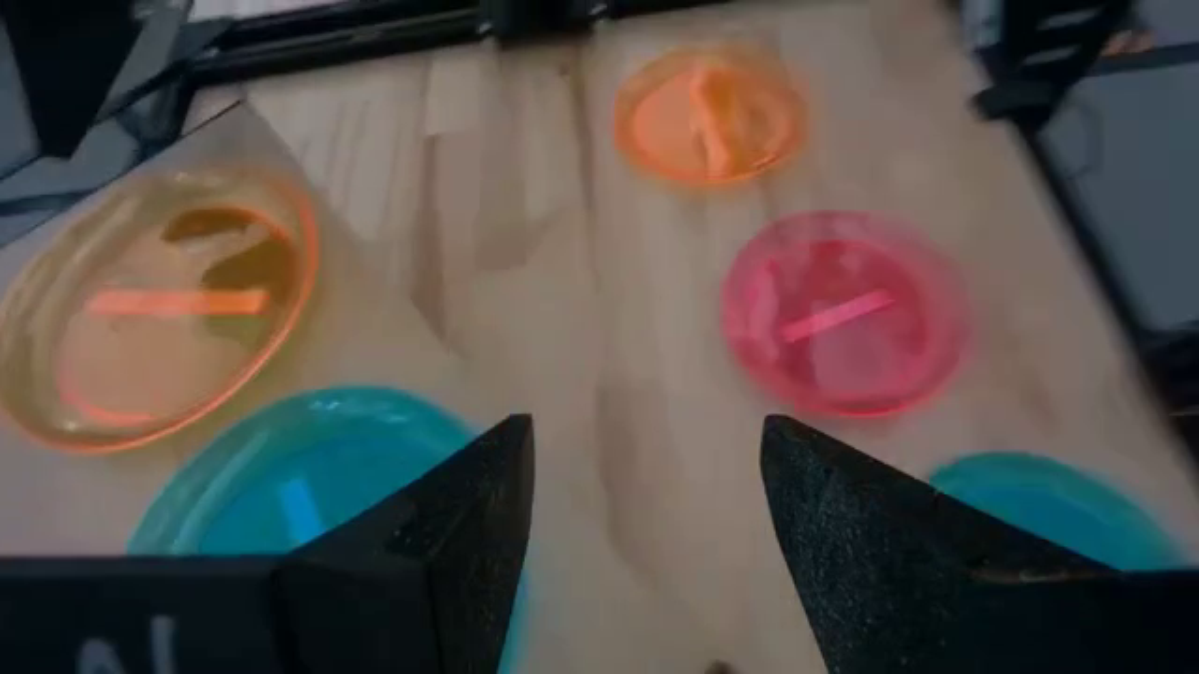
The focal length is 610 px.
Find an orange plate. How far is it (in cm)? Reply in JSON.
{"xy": [709, 105], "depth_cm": 51.6}
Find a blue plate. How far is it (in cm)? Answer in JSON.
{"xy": [1018, 485], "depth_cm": 35.1}
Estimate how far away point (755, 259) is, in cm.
44.0
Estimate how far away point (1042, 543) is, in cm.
6.3
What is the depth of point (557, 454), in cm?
39.0
